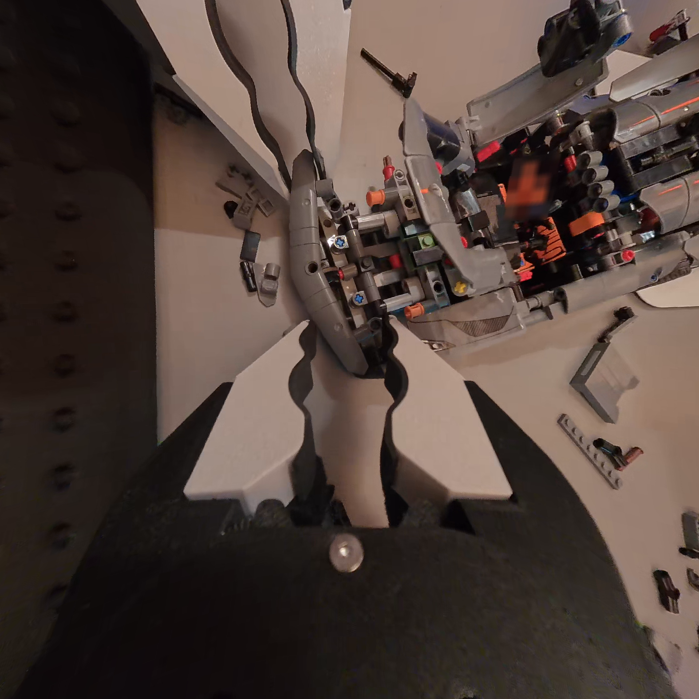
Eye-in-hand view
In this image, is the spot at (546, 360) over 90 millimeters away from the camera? yes
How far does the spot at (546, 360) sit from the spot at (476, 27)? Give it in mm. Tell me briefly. 256 millimeters
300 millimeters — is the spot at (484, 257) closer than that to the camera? yes
